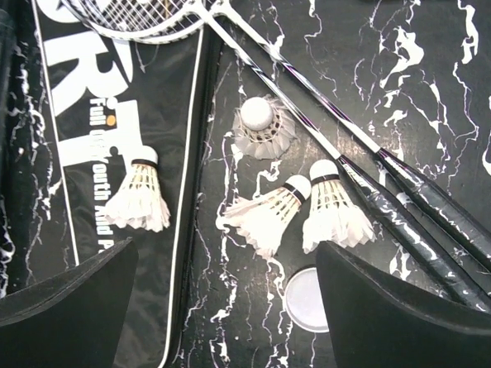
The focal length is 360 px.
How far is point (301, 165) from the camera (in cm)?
36.2
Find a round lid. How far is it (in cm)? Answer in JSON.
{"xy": [302, 293], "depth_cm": 36.6}
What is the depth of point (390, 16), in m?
0.338
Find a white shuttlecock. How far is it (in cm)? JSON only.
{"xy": [337, 223], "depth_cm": 30.5}
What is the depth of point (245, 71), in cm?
37.0
